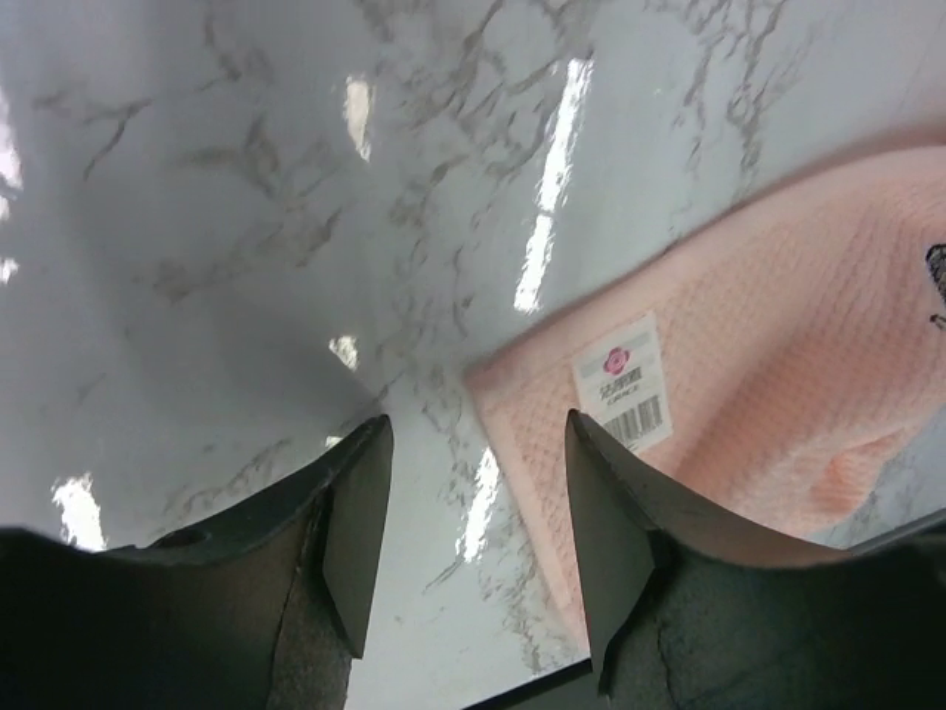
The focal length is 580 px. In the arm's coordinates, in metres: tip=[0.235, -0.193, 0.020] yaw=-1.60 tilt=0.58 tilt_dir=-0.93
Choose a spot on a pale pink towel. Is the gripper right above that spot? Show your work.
Pale pink towel: at (803, 348)
Going straight down, the gripper lands at: (454, 404)
Gap right in the picture: about 0.136 m
Gap up in the picture: about -0.013 m (measured parallel to the ground, though from here the point appears above the landing spot)
Picture right, in the arm's axes = (cos(yaw), sin(yaw)) = (cos(-1.60), sin(-1.60)) = (-0.029, -1.000)
Picture up, in the arm's axes = (-sin(yaw), cos(yaw)) = (1.000, -0.029)
Move = gap right * picture right + gap up * picture up = 0.136 * (-0.029, -1.000) + (-0.013) * (1.000, -0.029) = (-0.017, -0.136) m
Goal = tip + move = (0.235, -0.193) + (-0.017, -0.136) = (0.218, -0.329) m
Distance to move = sqrt((-0.017)^2 + (-0.136)^2) = 0.137 m
Lined up (within 0.02 m)? 0.137 >= 0.02, so no
